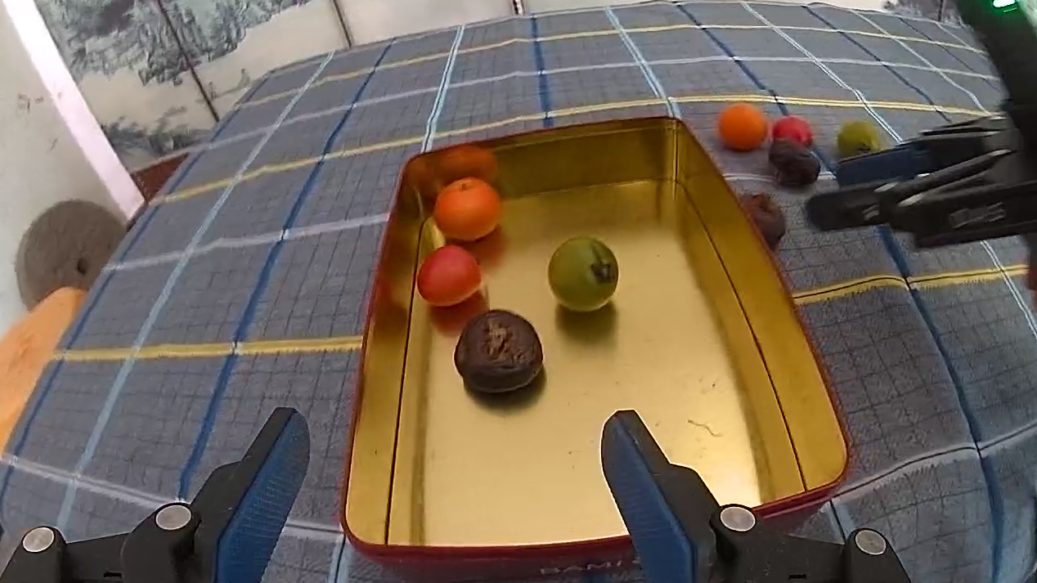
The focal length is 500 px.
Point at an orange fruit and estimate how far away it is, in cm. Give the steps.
Location: (466, 210)
Endpoints: (434, 206), (500, 212)
Size in the image = √((500 - 434)² + (212 - 206)²) = 66 px
Actual size ≈ 3.9 cm
Distance from the camera = focal length × actual size / size in the image = 500 × 3.9 / 66 = 29.5 cm
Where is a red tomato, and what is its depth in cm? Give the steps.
Location: (448, 280)
Endpoints: (426, 300), (471, 255)
Size in the image = √((471 - 426)² + (300 - 255)²) = 64 px
Actual size ≈ 3.3 cm
Distance from the camera = focal length × actual size / size in the image = 500 × 3.3 / 64 = 25.8 cm
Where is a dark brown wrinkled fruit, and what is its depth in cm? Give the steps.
Location: (498, 350)
Endpoints: (455, 351), (541, 351)
Size in the image = 541 - 455 = 86 px
Actual size ≈ 3.9 cm
Distance from the camera = focal length × actual size / size in the image = 500 × 3.9 / 86 = 22.7 cm
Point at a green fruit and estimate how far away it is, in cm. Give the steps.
Location: (584, 269)
Endpoints: (583, 236), (583, 311)
Size in the image = 311 - 236 = 75 px
Actual size ≈ 3.6 cm
Distance from the camera = focal length × actual size / size in the image = 500 × 3.6 / 75 = 24.0 cm
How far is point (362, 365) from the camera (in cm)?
19.7
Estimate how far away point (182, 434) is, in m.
0.256
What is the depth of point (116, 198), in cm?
156.5
